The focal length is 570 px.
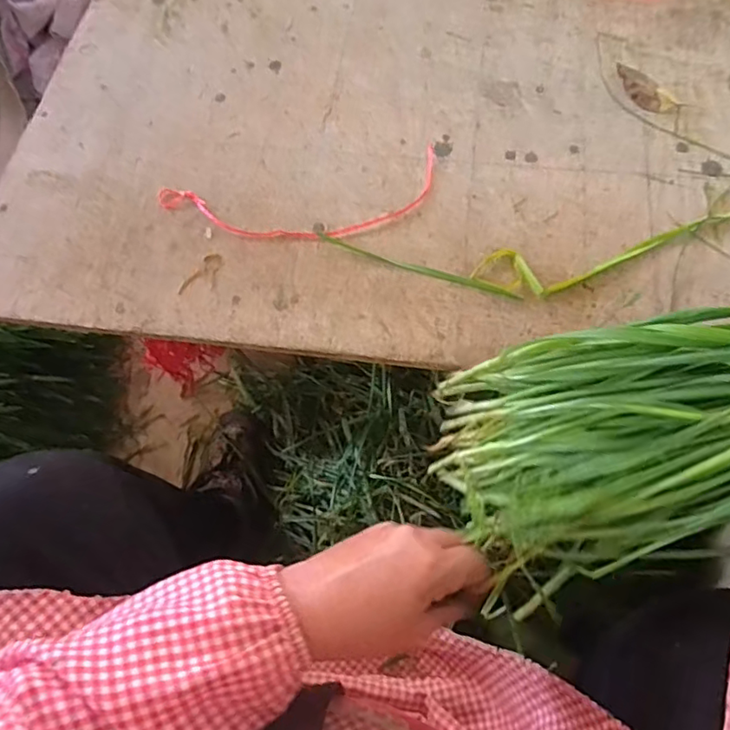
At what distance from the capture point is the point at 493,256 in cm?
48.2

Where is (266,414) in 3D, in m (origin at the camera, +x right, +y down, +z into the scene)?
(-0.142, 0.072, 0.821)

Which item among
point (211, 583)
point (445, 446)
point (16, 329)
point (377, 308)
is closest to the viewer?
point (211, 583)

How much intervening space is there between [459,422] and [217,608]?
217mm

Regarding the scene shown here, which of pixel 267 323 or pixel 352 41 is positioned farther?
pixel 352 41

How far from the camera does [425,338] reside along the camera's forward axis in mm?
460

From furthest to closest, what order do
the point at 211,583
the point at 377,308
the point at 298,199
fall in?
1. the point at 298,199
2. the point at 377,308
3. the point at 211,583

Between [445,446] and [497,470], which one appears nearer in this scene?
[497,470]

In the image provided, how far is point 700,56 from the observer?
0.559 m

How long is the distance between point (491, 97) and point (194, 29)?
0.332 m

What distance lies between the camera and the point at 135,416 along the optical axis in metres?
0.857

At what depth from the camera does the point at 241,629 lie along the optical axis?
282 millimetres

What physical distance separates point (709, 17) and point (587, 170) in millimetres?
240

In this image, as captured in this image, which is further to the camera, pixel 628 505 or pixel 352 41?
pixel 352 41

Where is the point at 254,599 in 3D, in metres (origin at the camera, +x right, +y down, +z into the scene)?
(-0.057, 0.121, 0.294)

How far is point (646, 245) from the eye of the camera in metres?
0.477

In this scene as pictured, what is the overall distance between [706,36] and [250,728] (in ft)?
2.319

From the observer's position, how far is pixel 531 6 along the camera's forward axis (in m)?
0.607

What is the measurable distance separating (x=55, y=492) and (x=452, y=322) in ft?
1.020

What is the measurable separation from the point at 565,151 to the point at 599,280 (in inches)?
5.53

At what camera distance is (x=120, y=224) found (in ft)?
1.713

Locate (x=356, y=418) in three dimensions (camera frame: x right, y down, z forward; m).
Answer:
(-0.010, 0.067, 0.715)

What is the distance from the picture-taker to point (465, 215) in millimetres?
504
